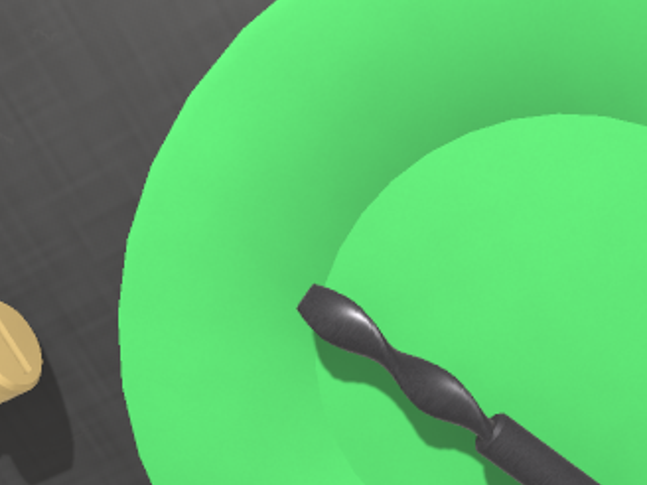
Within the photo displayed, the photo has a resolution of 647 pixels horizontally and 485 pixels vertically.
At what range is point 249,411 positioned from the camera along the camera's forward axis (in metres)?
0.197

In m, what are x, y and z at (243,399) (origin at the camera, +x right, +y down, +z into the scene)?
(-0.018, 0.036, 0.196)

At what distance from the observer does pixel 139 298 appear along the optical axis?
19.0 centimetres

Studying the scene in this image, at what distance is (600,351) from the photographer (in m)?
0.189

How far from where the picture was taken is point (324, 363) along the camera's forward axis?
7.81 inches

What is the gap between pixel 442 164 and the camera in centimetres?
18.5

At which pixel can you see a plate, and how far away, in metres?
(600, 277), 0.185 metres

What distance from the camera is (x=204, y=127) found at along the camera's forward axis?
0.180 meters

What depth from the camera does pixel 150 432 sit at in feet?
0.646

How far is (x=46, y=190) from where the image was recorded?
203 mm
